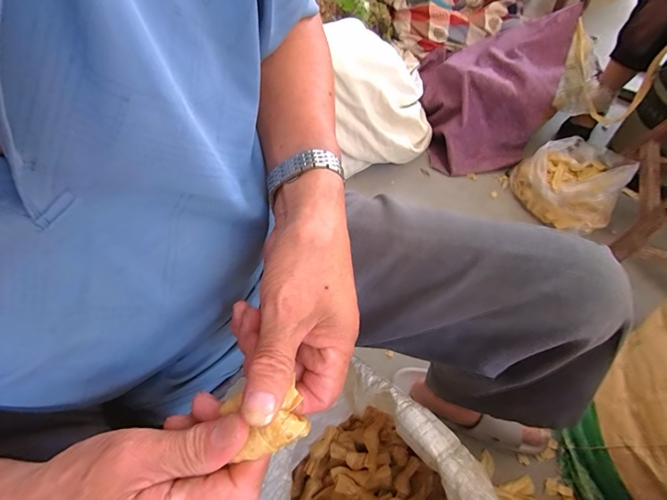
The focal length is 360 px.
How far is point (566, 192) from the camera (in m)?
0.86
